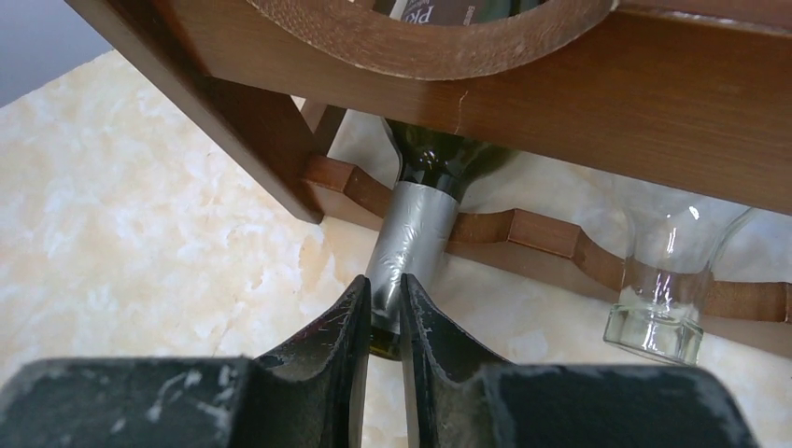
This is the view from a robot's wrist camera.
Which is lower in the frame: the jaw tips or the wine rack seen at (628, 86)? the jaw tips
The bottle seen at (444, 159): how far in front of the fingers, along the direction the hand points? 3.2 cm
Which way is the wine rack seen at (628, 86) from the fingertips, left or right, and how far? 4.1 cm to the right
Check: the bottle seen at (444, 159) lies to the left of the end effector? nope
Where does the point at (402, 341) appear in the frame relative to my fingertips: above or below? below
